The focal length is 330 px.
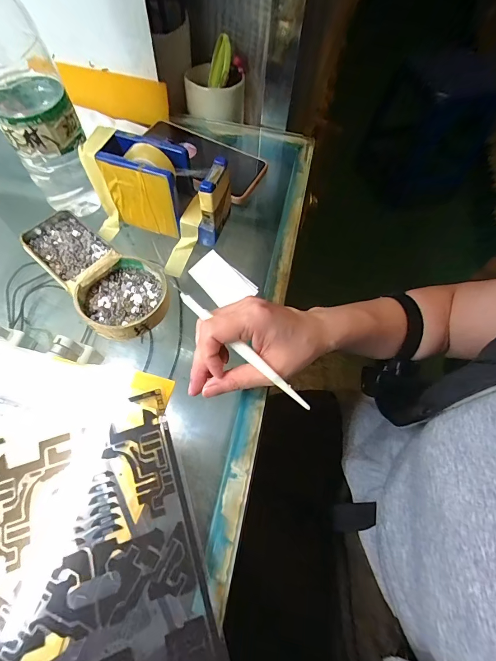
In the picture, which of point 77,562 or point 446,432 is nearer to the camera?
point 77,562

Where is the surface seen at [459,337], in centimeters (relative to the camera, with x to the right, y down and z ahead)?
(22.3, 0.8, 35.2)

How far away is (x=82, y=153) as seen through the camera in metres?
0.311

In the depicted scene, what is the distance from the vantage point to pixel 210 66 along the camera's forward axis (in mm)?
503

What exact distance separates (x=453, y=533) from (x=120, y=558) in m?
0.226

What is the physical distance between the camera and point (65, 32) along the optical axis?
0.414 metres

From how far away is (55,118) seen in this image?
0.291m

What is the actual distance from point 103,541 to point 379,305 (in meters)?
0.321

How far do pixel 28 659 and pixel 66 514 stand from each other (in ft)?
0.258

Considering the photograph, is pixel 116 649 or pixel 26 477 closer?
pixel 116 649

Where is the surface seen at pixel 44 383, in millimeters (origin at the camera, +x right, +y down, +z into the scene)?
(-175, 45, 288)

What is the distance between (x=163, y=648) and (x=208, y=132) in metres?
0.548

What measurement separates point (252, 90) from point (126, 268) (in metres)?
0.342

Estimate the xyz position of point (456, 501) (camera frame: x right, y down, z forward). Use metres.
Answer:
(0.144, 0.118, 0.231)

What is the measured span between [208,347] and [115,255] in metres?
0.153

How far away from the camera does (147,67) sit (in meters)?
0.420

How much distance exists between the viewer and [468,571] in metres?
0.204

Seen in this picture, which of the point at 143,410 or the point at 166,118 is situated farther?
the point at 166,118

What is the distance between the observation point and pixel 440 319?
0.366 meters

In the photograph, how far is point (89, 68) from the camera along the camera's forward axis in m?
0.431

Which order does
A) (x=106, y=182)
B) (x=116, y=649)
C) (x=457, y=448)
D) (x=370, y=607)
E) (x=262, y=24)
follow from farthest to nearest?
(x=262, y=24) > (x=370, y=607) > (x=106, y=182) > (x=457, y=448) > (x=116, y=649)

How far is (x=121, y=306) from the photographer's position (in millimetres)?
323

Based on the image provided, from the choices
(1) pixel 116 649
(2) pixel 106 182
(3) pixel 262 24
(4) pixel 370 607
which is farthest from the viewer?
(3) pixel 262 24
